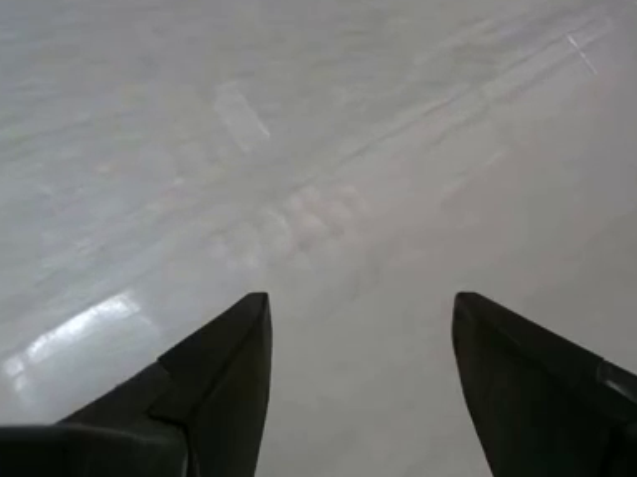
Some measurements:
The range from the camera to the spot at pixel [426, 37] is 31.0 centimetres.
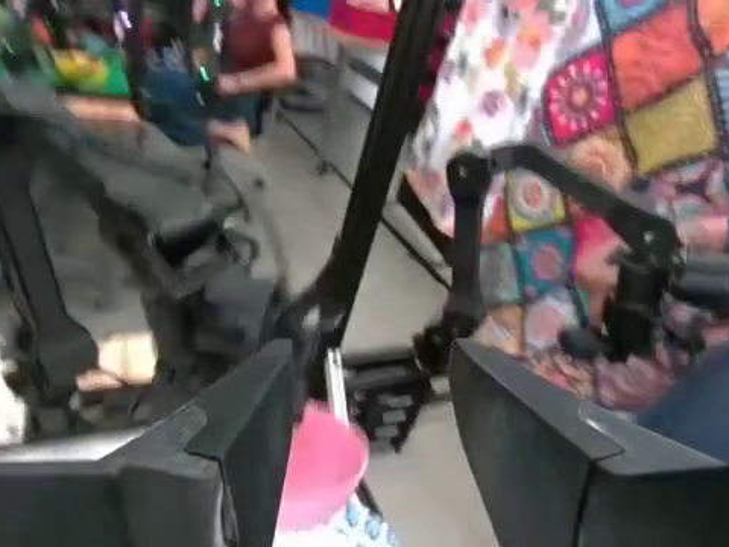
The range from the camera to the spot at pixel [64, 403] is 58.4 centimetres.
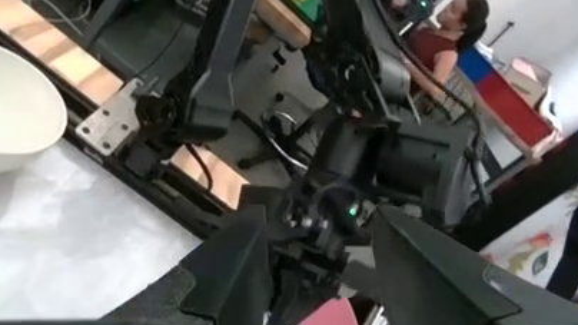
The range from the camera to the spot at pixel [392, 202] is 39.5 centimetres.
